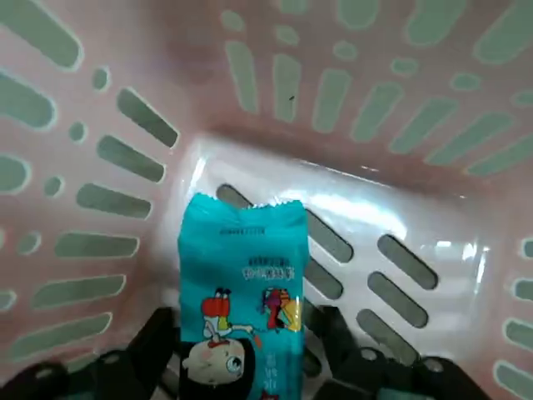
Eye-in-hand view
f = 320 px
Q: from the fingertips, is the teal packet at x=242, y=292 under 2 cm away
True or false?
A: False
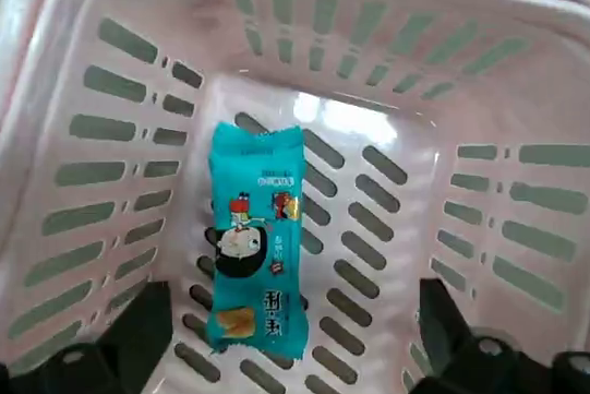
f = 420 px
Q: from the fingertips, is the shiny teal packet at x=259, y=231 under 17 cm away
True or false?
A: True
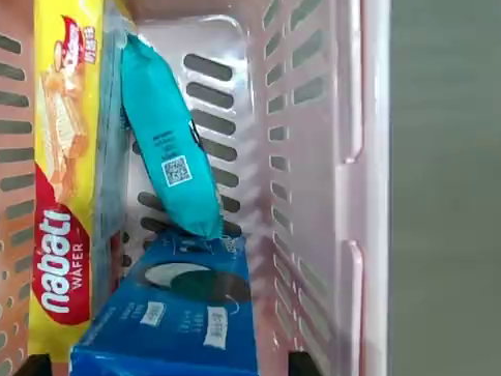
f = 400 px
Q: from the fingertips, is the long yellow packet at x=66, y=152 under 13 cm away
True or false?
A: True
